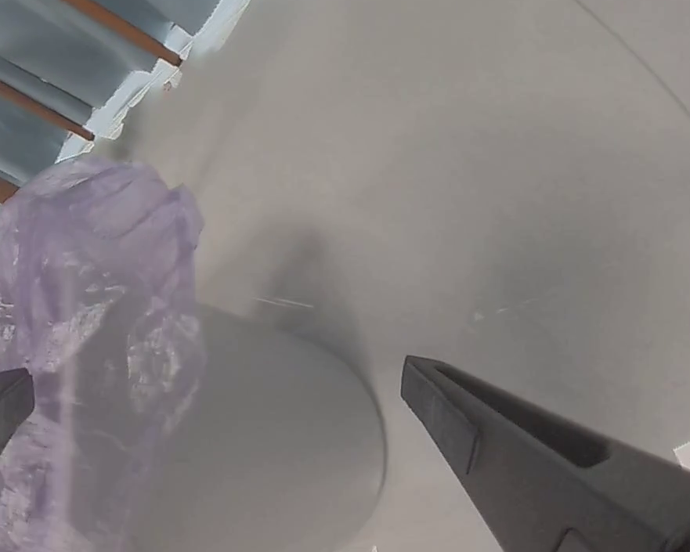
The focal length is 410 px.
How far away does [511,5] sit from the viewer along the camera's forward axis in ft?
1.065

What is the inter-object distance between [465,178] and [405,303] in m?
0.107

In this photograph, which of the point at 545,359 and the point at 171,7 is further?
the point at 171,7

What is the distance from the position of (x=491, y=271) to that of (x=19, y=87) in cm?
94.9

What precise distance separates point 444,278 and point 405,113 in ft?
0.519

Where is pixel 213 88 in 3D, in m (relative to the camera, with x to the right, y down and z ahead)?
(-0.197, -0.289, 0.564)

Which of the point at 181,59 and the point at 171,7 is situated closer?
the point at 171,7

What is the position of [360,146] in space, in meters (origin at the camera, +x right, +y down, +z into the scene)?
(0.018, -0.122, 0.383)

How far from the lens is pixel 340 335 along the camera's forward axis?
13.62 inches

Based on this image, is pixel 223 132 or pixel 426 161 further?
pixel 223 132

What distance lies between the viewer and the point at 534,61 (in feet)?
1.005

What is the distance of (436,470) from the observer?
0.919 ft

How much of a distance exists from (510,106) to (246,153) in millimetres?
306

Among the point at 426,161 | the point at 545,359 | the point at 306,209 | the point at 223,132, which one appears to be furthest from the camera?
the point at 223,132

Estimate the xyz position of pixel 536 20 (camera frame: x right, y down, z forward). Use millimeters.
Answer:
(181, -206, 309)

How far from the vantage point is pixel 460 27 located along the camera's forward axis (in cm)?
35.0

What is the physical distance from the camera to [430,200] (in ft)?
1.094

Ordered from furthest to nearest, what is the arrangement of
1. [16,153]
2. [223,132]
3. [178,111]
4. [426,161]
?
1. [16,153]
2. [178,111]
3. [223,132]
4. [426,161]

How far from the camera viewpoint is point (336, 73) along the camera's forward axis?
1.399 ft

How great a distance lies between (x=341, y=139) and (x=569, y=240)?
0.231 metres

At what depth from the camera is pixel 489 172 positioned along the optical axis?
31.2 centimetres

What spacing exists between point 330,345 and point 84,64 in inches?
31.02

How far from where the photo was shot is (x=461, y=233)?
313mm
